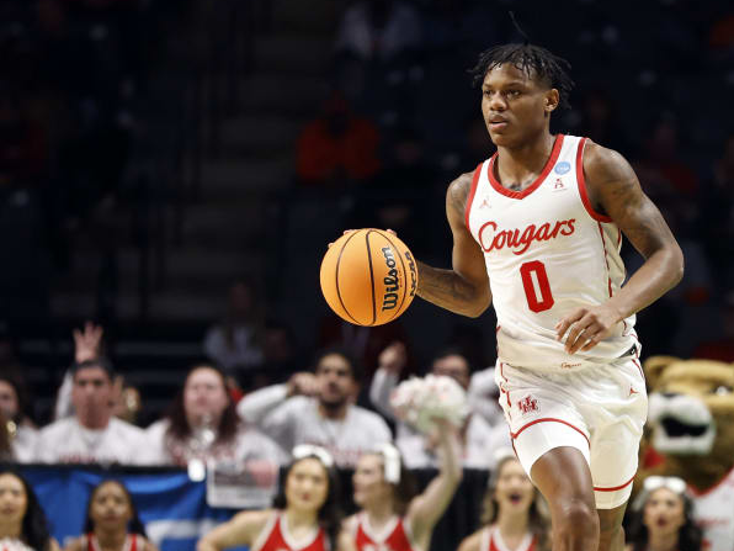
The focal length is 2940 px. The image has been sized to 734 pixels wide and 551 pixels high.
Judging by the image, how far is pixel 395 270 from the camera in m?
10.1

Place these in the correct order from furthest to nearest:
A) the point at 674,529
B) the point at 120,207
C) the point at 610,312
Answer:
the point at 120,207
the point at 674,529
the point at 610,312

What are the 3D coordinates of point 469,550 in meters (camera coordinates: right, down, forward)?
(0.54, 1.44, 15.42)

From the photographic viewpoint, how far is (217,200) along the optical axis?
1009 inches

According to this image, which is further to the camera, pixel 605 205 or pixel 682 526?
pixel 682 526

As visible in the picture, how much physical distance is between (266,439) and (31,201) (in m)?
6.54

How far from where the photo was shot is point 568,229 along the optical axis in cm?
981

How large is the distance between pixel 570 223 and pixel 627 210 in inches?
8.2

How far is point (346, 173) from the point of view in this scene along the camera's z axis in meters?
23.4

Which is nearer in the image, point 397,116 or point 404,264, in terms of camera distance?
point 404,264

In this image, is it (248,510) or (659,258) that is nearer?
(659,258)

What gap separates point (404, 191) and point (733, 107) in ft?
11.7

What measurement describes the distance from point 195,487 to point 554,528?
6505 millimetres

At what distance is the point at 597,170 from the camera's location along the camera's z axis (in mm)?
9765

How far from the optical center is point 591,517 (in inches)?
367

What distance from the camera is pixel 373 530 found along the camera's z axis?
1582 centimetres

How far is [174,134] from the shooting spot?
26.2 m

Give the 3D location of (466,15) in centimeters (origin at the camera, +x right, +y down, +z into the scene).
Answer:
(84, -220, 2494)

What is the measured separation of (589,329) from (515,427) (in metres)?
1.09

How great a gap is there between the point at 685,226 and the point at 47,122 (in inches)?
242

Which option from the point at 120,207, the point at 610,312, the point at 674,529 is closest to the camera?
the point at 610,312

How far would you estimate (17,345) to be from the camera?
21714 millimetres

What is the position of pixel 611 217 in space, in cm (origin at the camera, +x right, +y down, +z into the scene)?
(82, -19, 985)
